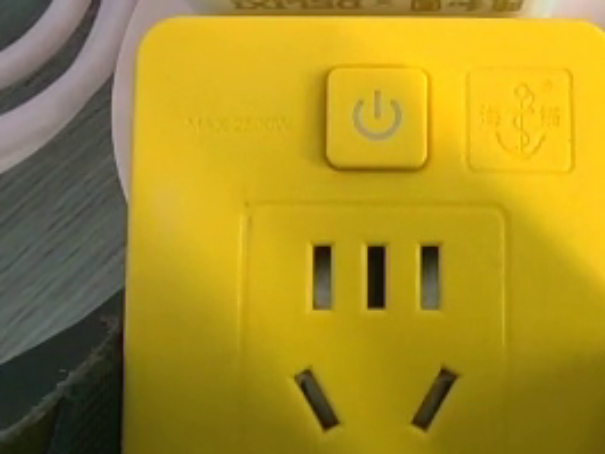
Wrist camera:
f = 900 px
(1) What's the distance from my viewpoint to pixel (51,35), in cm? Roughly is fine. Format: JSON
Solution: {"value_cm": 21}
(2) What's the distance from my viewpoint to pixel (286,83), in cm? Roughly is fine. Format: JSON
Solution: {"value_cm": 11}
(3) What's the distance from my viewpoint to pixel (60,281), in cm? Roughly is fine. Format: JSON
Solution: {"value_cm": 23}
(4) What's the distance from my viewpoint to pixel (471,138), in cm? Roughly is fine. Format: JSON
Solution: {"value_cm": 10}
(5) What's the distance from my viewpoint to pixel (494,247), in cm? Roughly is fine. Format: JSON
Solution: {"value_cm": 10}
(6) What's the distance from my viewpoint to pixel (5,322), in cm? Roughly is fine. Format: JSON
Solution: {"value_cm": 23}
